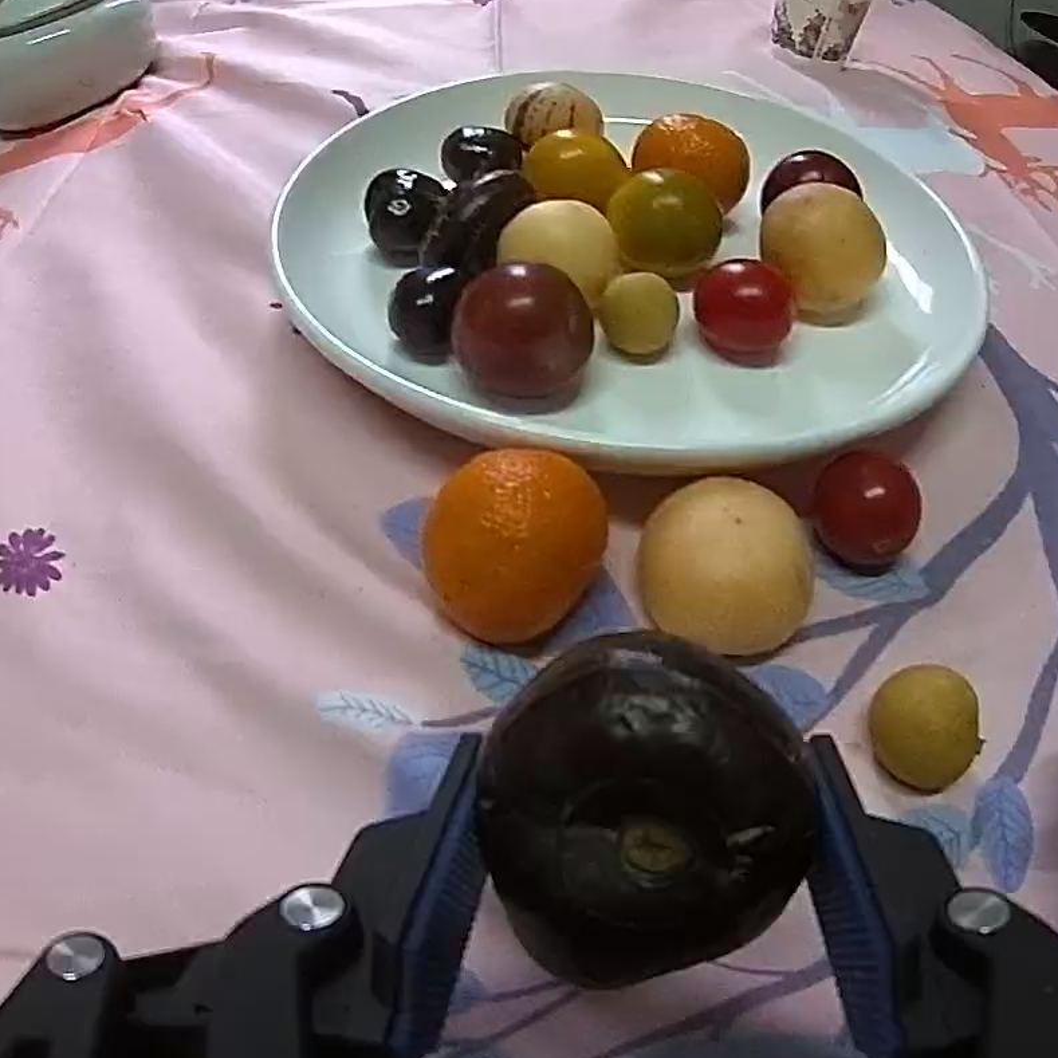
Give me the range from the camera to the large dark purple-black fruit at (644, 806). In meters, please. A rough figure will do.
0.10

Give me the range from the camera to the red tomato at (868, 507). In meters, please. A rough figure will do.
0.21

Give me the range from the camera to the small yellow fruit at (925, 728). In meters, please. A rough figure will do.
0.17

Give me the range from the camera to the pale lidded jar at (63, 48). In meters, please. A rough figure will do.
0.34

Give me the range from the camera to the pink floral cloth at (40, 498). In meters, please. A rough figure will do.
0.20

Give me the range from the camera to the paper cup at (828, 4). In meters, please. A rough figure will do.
0.43

